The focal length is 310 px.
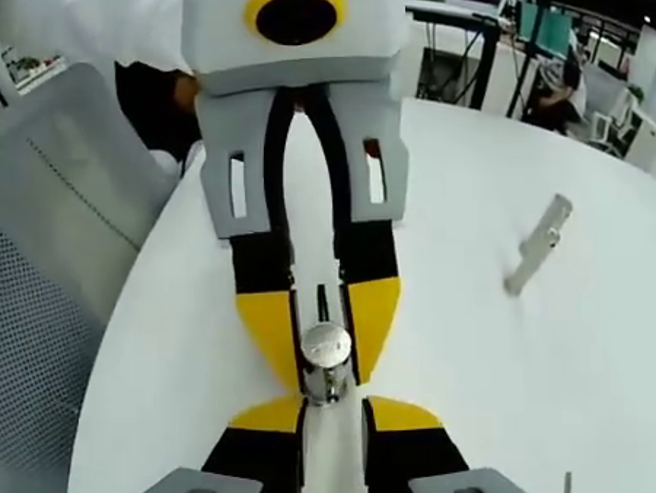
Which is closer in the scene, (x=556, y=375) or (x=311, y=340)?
(x=311, y=340)

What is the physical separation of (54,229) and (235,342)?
0.172m

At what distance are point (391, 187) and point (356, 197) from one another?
1.5cm

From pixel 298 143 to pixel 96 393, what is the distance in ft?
1.015

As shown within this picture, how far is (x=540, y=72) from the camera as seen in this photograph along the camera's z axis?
4.753ft

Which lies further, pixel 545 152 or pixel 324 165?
pixel 545 152

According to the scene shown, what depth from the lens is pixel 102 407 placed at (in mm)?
136

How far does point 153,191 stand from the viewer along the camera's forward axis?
260 mm

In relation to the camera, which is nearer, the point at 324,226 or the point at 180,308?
the point at 180,308

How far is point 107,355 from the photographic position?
0.160m

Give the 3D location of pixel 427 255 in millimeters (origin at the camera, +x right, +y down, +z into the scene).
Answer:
(77, 7, 230)

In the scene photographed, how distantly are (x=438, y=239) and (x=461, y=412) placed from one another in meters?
0.138

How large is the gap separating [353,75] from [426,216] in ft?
0.586

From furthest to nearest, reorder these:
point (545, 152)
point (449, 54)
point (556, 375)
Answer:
1. point (449, 54)
2. point (545, 152)
3. point (556, 375)

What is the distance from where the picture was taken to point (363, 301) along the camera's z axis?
0.115m

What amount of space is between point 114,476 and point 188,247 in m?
0.178

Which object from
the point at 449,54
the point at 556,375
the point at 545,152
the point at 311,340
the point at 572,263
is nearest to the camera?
the point at 311,340

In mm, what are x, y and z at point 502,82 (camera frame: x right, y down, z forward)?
(1084, -1032, 1508)

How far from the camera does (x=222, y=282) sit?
0.207 meters

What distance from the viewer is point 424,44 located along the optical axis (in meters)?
1.553

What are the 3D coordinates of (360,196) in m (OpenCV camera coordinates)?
(0.012, -0.019, 0.115)

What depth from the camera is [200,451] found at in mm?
130

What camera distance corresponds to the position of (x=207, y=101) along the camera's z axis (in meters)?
0.109
